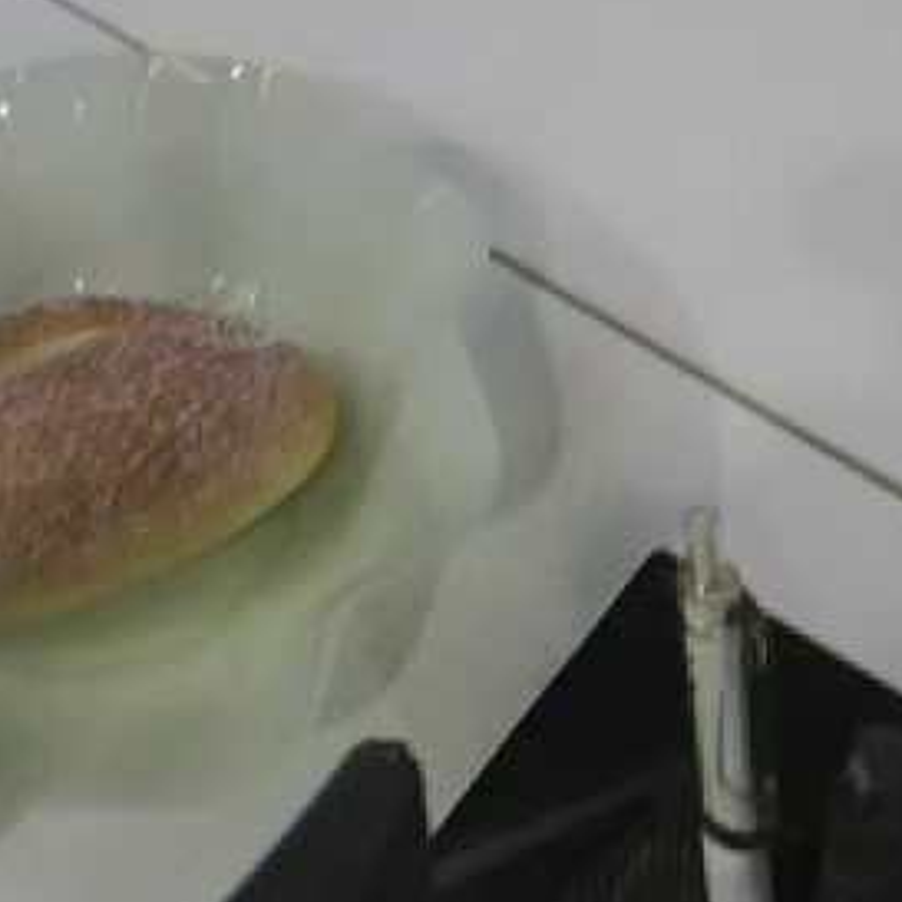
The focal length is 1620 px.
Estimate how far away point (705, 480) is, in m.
0.402
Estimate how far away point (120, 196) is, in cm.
43.4
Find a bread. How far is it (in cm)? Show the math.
Location: (100, 437)
Edge pixels: (20, 312), (128, 582)
Size in pixels = sqrt((128 - 20)**2 + (582 - 312)**2) = 291 px
True size ~ 6.7 cm
Distance from the camera = focal length * true size / size in pixels = 1620 * 6.7 / 291 = 37.3 cm
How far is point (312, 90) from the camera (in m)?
0.411
